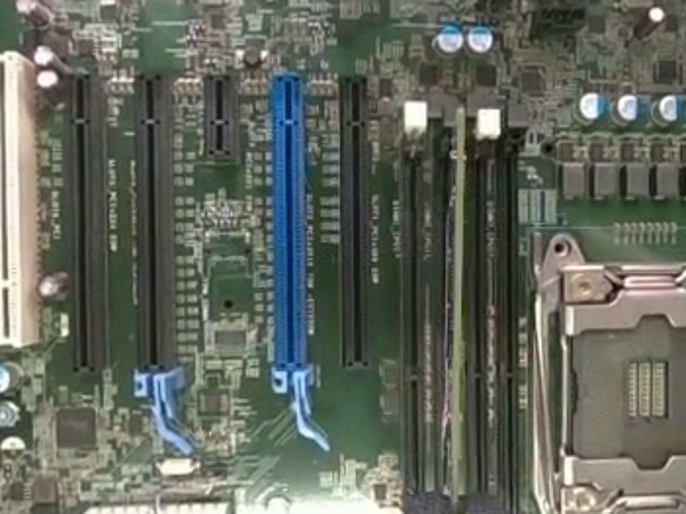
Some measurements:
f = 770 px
How far away from the viewer does the surface at column 172, row 342 sit?
(1) 15.3 cm
(2) 24.3 cm
(2) 24.3 cm
Camera-to-surface at column 325, row 49 range?
(1) 46.5 cm
(2) 13.1 cm
(3) 24.7 cm
(4) 7.0 cm
(3) 24.7 cm
How far back from the lens is the surface at column 628, row 366?
(1) 24.4 cm
(2) 68.0 cm
(3) 14.6 cm
(4) 40.7 cm
(1) 24.4 cm
How far off is the surface at column 143, row 83 from whoever took this picture?
(1) 23.7 cm
(2) 14.4 cm
(1) 23.7 cm
Could you estimate how far the surface at column 430, row 163 is from the camera?
(1) 5.8 cm
(2) 11.9 cm
(3) 50.3 cm
(4) 24.4 cm
(4) 24.4 cm
